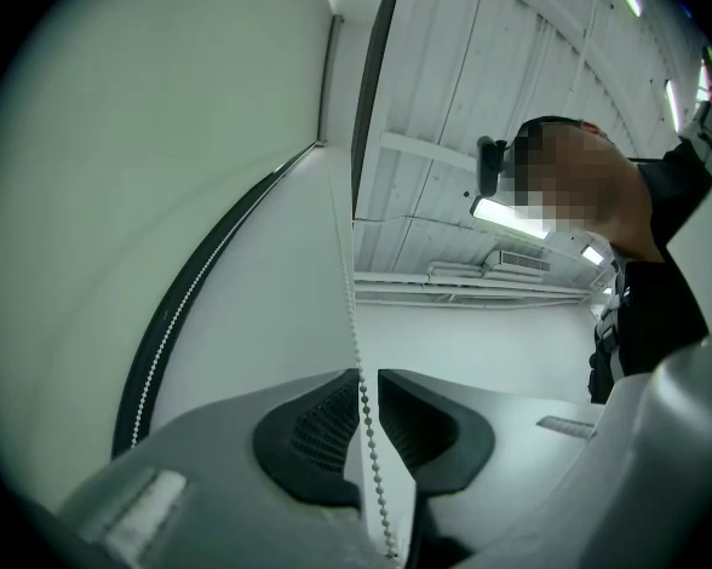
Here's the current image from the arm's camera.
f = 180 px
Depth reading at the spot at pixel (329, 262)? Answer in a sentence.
It's about 0.3m away.
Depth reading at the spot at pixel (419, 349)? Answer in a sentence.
It's about 1.8m away.
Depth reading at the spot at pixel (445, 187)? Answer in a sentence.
It's about 1.4m away.
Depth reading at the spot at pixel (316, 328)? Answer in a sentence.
It's about 0.2m away.
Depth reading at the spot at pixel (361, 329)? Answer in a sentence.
It's about 1.9m away.
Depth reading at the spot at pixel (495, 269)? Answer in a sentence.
It's about 1.8m away.
